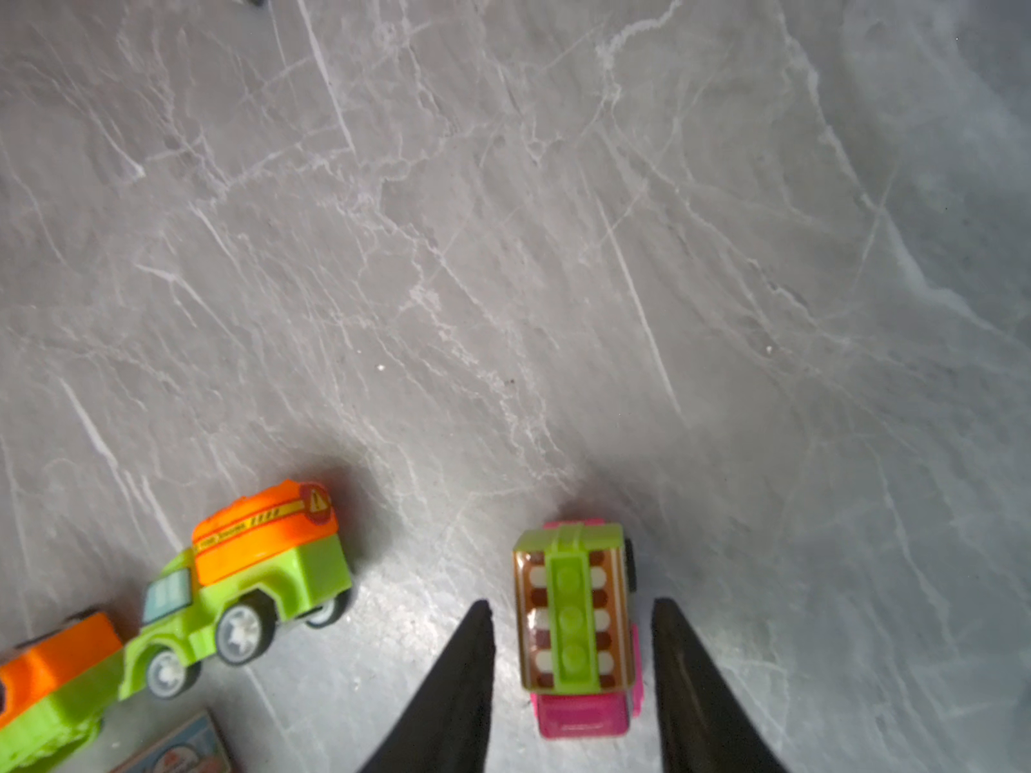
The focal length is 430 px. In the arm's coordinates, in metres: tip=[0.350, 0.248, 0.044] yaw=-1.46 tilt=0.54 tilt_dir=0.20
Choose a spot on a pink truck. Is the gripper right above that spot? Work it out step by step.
Pink truck: at (575, 630)
Spot straight below the gripper: (576, 624)
Error right in the picture ≈ 0.000 m
Error up in the picture ≈ 0.000 m
Picture right, in the arm's axes = (cos(yaw), sin(yaw)) = (cos(-1.46), sin(-1.46)) = (0.111, -0.994)
Picture up, in the arm's axes = (-sin(yaw), cos(yaw)) = (0.994, 0.111)
Move = error right × picture right + error up × picture up = 0.000 × (0.111, -0.994) + 0.000 × (0.994, 0.111) = (0.000, 0.000) m
Goal = tip + move = (0.350, 0.248) + (0.000, 0.000) = (0.350, 0.248) m
Distance to move = √(0.000² + 0.000²) = 0.000 m
Lined up (within 0.02 m)? 0.000 < 0.02, so yes
